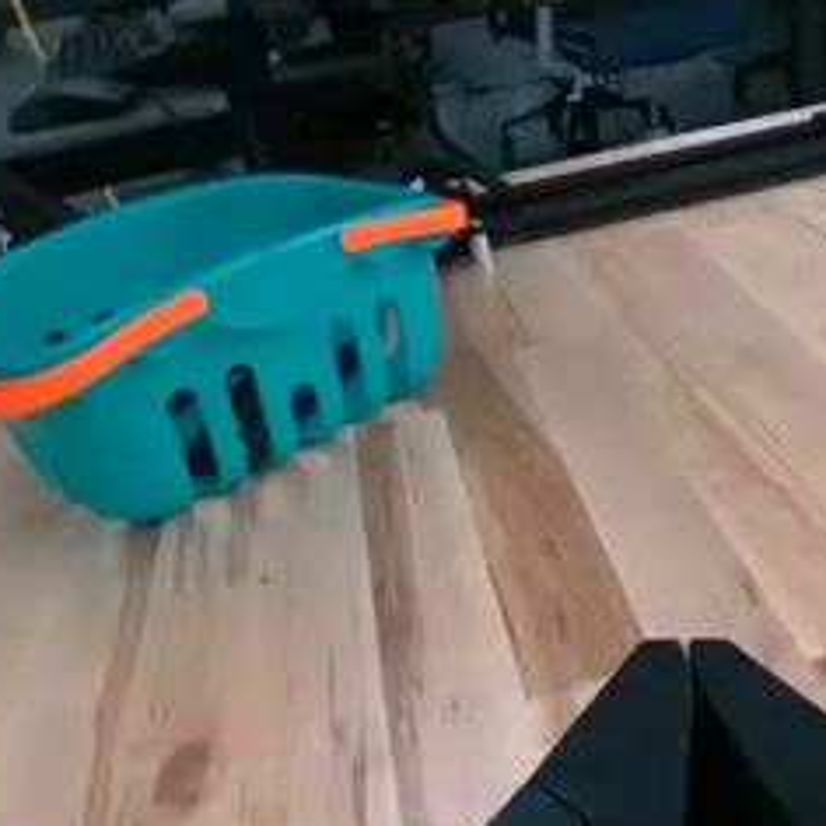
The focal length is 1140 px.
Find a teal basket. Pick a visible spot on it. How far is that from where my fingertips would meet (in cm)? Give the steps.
Where the fingertips would meet: at (693, 685), depth ≈ 10.9 cm
Teal basket: at (306, 246), depth ≈ 47.7 cm
Ahead = object depth - fingertip depth = 47.7 - 10.9 = 36.8 cm
Right of the fingertips ≈ -12.7 cm
Down from the fingertips ≈ -12.2 cm
Straight-line distance = √(ahead² + right² + down²) = √(36.8² + (-12.7)² + (-12.2)²) = 40.8 cm
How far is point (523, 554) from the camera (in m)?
0.435
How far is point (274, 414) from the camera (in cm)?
50.6
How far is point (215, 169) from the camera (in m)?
1.074
